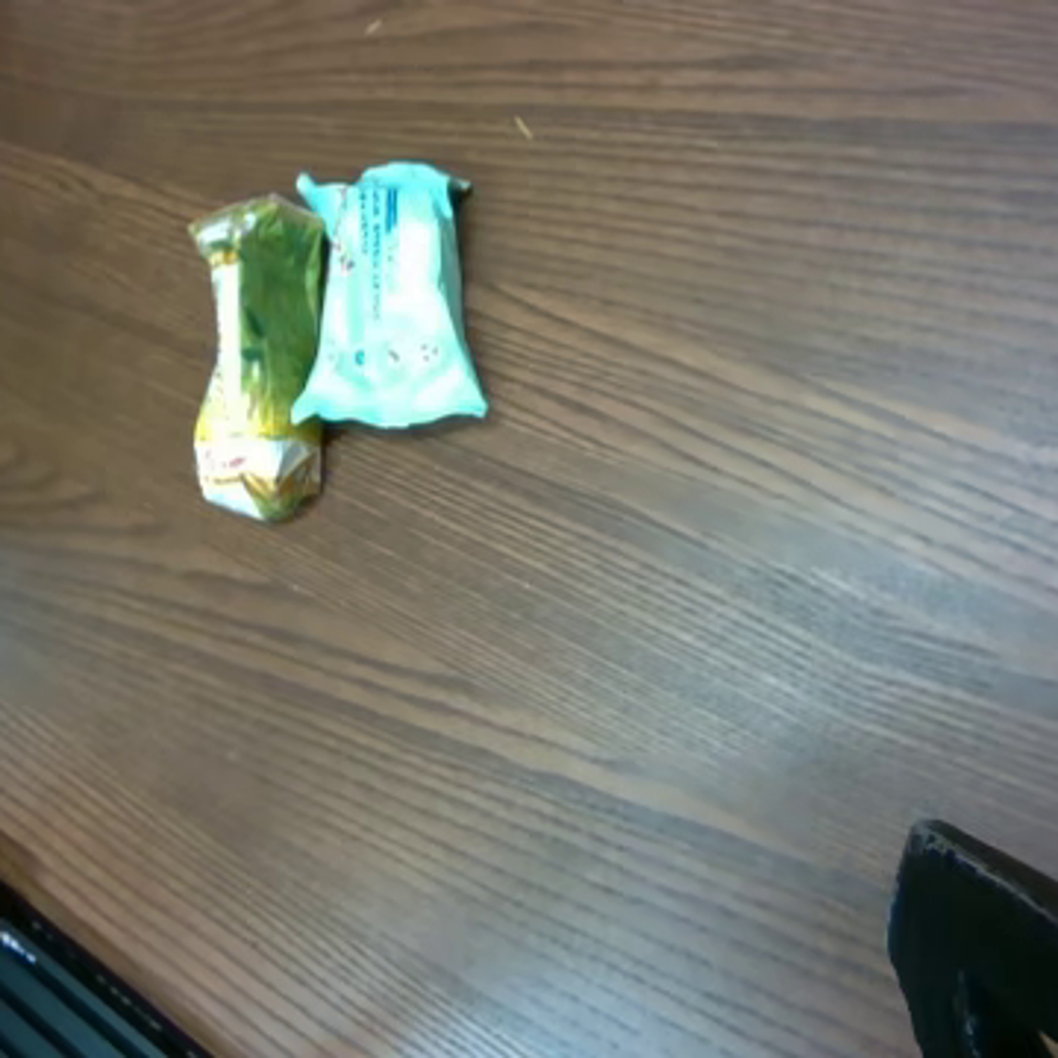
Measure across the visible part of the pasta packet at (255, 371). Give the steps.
True span ≈ 13.4 cm
Edges: (255, 201), (255, 515)
Span in the image = 515 - 201 = 314 px
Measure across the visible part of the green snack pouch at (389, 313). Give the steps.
True span ≈ 11.2 cm
Edges: (389, 166), (389, 427)
Span in the image = 427 - 166 = 261 px
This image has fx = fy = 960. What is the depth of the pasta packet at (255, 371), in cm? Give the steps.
Depth = focal length × true span / span in the image = 960 × 13.4 / 314 = 41.0 cm
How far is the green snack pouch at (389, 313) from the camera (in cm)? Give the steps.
Depth = focal length × true span / span in the image = 960 × 11.2 / 261 = 41.2 cm
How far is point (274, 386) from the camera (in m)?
0.41
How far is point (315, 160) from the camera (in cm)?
47.0
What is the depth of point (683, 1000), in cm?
35.0
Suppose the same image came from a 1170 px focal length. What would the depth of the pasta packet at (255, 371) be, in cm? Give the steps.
Depth = focal length × true span / span in the image = 1170 × 13.4 / 314 = 49.9 cm
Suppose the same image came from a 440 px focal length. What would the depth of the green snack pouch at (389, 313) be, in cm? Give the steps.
Depth = focal length × true span / span in the image = 440 × 11.2 / 261 = 18.9 cm
